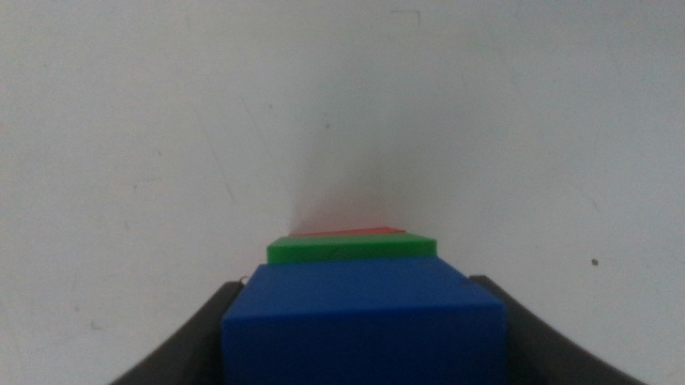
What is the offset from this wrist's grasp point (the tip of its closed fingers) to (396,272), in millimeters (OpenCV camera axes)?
(16, -3, 54)

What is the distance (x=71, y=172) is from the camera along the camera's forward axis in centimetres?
22.9

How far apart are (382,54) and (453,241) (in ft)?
0.326

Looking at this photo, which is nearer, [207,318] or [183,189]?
[207,318]

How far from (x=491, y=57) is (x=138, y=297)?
0.685 ft

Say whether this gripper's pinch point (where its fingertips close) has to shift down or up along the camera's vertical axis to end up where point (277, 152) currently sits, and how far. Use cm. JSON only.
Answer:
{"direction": "up", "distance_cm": 5.1}

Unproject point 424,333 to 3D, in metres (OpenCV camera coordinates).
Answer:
(0.019, 0.033, 0.114)

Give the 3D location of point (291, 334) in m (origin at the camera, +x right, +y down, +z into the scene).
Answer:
(-0.011, 0.031, 0.108)

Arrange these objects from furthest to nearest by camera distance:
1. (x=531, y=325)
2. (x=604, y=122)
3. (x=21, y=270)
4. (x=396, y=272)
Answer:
(x=604, y=122) > (x=21, y=270) > (x=396, y=272) > (x=531, y=325)

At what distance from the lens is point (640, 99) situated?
25.0 cm

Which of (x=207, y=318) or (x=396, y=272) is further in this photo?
(x=396, y=272)

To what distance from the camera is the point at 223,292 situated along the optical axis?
0.112m

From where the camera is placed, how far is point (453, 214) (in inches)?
9.50

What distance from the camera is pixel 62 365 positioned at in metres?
0.227

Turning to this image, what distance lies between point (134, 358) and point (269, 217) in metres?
0.091

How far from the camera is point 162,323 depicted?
231mm

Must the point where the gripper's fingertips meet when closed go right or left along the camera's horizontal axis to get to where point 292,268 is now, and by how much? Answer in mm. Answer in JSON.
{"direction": "left", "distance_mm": 24}

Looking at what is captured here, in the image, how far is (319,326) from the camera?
0.110 metres

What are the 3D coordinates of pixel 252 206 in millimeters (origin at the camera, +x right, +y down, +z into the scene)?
(-43, 7, 234)

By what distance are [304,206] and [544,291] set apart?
12.7cm

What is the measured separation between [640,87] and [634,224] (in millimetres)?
70

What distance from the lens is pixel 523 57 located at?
0.808 ft

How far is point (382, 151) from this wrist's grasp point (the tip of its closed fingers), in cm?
13.2

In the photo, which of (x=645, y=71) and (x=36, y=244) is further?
(x=645, y=71)

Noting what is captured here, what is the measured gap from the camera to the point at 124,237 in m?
0.230

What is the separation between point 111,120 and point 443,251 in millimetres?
172

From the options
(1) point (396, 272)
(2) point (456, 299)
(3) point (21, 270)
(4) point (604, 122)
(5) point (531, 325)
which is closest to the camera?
(5) point (531, 325)
